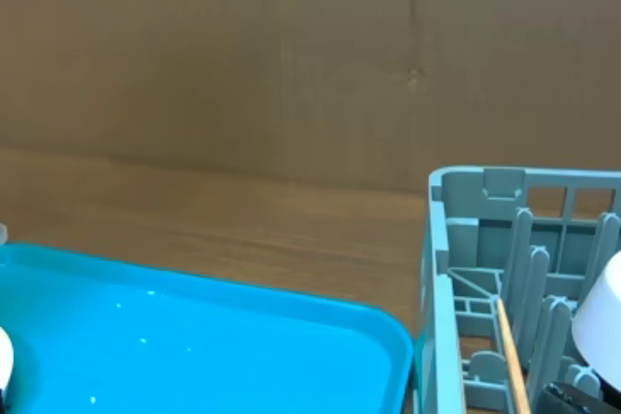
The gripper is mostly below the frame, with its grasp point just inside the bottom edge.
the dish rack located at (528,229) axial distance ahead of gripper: 27.7 cm.
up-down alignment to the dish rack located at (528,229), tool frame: Down: 10.4 cm.
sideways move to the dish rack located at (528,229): Right: 18.2 cm.
